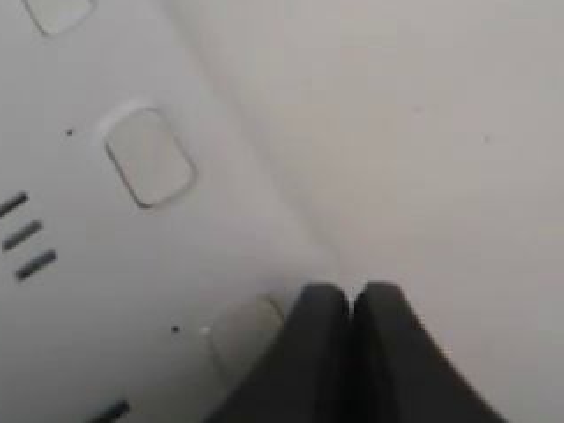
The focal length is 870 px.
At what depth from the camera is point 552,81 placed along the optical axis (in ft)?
0.52

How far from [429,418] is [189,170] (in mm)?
81

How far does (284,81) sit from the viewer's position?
174 mm

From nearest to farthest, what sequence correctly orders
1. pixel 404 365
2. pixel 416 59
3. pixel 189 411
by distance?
pixel 404 365
pixel 189 411
pixel 416 59

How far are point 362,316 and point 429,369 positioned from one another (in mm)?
16

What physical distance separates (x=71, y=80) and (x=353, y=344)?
0.278 feet

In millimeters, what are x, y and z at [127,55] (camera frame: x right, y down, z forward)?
(-29, -29, 162)

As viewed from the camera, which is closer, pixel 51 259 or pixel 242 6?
pixel 51 259

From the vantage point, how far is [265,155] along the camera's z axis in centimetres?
17.0

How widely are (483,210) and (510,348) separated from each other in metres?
0.03

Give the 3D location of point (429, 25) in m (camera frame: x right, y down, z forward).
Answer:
(0.029, -0.037, 0.169)

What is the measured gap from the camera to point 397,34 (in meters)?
0.17

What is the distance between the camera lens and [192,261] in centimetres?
14.6

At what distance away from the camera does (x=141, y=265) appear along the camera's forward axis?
0.482 feet

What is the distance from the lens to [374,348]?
0.321 feet

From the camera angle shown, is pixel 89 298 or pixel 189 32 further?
pixel 189 32

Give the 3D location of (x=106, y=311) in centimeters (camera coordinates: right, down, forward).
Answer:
(-2.8, 1.6, 14.5)

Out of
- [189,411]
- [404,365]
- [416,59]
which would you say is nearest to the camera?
[404,365]

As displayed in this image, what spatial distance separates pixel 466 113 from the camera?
6.39 inches

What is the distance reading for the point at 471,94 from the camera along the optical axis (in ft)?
0.54
